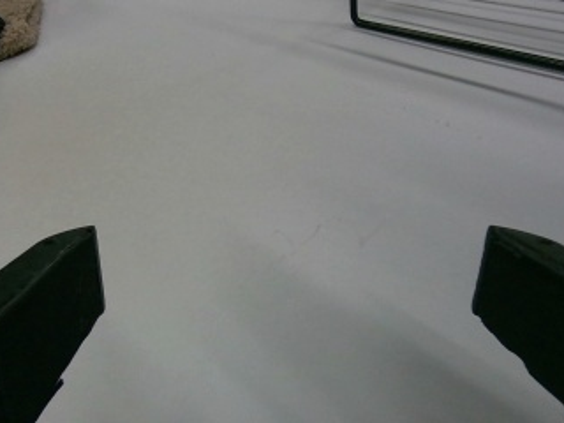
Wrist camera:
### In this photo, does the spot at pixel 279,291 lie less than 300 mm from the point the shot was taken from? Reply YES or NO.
YES

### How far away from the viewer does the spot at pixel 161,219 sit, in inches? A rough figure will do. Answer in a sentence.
The camera is separated from the spot at pixel 161,219 by 7 in.

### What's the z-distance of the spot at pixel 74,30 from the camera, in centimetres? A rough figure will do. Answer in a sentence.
The spot at pixel 74,30 sits 31 cm from the camera.

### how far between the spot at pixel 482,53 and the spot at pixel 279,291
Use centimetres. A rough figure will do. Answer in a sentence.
Measured in 3D, the distance from the spot at pixel 482,53 to the spot at pixel 279,291 is 17 cm.

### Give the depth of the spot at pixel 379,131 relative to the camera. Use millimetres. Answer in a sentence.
The estimated depth of the spot at pixel 379,131 from the camera is 188 mm.

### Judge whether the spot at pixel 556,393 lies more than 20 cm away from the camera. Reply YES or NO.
NO

